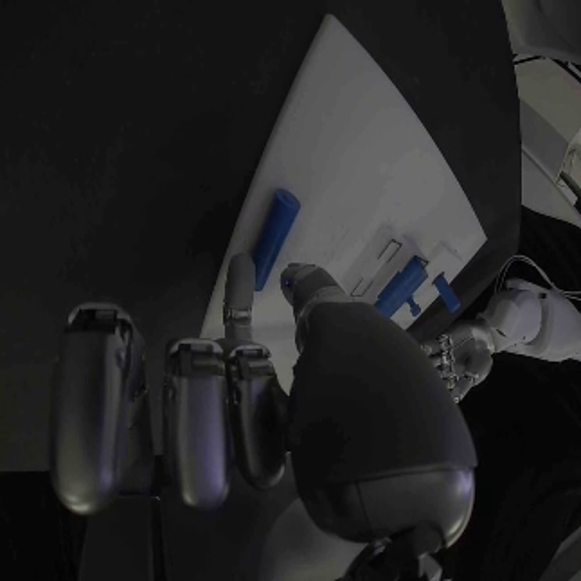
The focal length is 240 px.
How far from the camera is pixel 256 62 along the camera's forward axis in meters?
0.082

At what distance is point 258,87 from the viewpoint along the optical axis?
0.292ft

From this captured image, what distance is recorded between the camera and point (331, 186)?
0.136 m

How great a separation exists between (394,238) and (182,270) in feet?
0.557

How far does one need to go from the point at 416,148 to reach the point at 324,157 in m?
0.075

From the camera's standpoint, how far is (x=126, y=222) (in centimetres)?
9.8

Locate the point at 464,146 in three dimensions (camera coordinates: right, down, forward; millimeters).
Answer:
(148, -101, 164)

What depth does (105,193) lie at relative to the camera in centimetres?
8.5

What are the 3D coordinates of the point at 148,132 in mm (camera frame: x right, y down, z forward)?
(-57, -52, 81)

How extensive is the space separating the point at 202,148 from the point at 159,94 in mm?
27

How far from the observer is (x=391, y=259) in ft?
0.647

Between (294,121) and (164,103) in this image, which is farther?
(294,121)

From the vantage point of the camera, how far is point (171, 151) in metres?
0.090

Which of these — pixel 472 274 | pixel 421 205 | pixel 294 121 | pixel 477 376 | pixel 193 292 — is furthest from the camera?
pixel 472 274

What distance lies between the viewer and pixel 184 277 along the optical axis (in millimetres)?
135

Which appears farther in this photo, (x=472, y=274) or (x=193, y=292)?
(x=472, y=274)

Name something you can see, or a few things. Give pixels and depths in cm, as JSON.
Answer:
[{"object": "peg", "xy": [276, 234], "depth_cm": 12.2}]

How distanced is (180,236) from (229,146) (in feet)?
0.148
